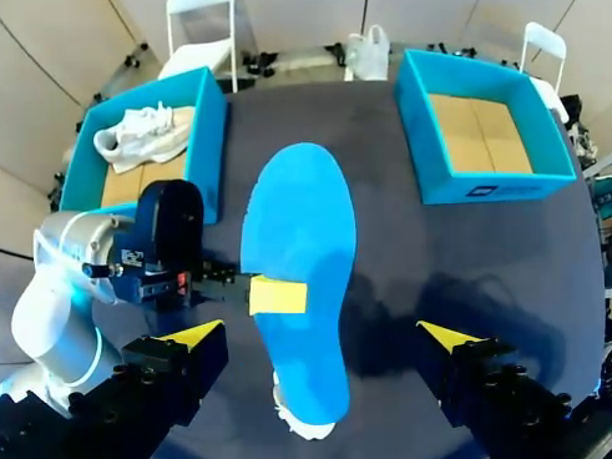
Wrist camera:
<question>How far does the surface at <191, 409> sit from the surface at <439, 107>, in inches? Number only.</question>
<answer>27.1</answer>
<question>distance camera the surface at <439, 107>
Use inches. Number only.</question>
<answer>20.9</answer>
<question>How far is the surface at <227, 61> to the surface at <367, 20>, in inches? Number only.</question>
<answer>36.3</answer>
